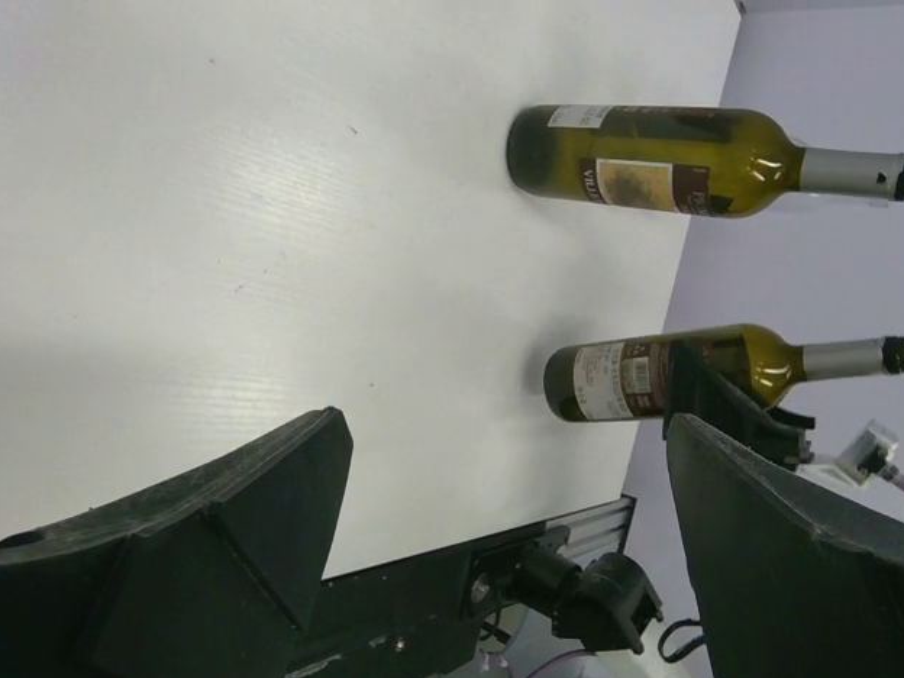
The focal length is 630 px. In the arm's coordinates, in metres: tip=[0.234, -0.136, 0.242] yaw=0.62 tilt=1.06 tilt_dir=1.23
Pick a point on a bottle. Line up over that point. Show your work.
Bottle: at (694, 160)
Where the gripper would land: (77, 283)
Gap right in the picture ≈ 0.321 m
Gap up in the picture ≈ 0.040 m
Picture right, in the arm's axes = (cos(yaw), sin(yaw)) = (cos(0.62), sin(0.62)) = (0.814, 0.581)
Picture up, in the arm's axes = (-sin(yaw), cos(yaw)) = (-0.581, 0.814)
Move = gap right × picture right + gap up × picture up = 0.321 × (0.814, 0.581) + 0.040 × (-0.581, 0.814) = (0.238, 0.219) m
Goal = tip + move = (0.234, -0.136) + (0.238, 0.219) = (0.472, 0.083) m
Length of the move = √(0.238² + 0.219²) = 0.323 m
Lined up to begin with (within 0.02 m)? 0.323 ≥ 0.02, so no
